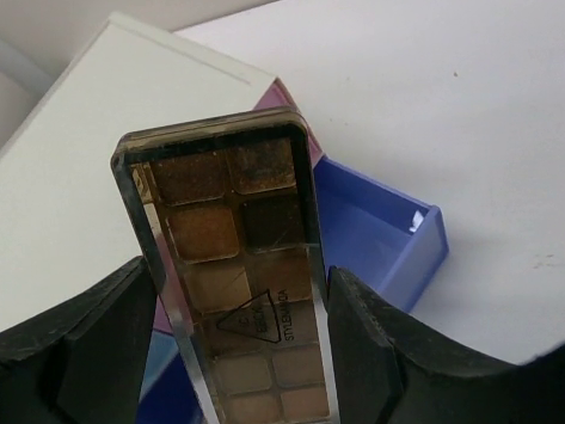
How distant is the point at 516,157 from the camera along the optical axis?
0.35 meters

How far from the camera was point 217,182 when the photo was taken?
12.3cm

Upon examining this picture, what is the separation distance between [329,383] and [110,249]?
0.14 metres

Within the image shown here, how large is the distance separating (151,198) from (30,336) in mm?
51

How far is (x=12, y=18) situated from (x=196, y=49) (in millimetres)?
439

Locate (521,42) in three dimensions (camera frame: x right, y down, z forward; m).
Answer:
(0.191, -0.136, 0.386)

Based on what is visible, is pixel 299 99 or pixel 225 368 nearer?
pixel 225 368

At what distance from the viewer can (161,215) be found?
127 mm

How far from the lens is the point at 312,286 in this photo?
0.14m

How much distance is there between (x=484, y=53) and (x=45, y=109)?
13.66 inches

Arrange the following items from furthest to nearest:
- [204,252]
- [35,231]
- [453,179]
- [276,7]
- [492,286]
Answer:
[276,7]
[453,179]
[492,286]
[35,231]
[204,252]

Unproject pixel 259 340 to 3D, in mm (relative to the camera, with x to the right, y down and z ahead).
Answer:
(-7, 42, 150)

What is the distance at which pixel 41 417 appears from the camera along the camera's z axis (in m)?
0.07

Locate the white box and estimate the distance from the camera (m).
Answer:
(45,217), 0.278 m

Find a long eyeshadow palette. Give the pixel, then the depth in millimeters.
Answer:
(231, 277), 139 millimeters

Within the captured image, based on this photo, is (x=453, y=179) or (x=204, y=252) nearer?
(x=204, y=252)

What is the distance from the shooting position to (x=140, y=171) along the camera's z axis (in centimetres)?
12.1

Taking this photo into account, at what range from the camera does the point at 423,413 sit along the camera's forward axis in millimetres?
62

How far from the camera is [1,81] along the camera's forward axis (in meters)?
0.61
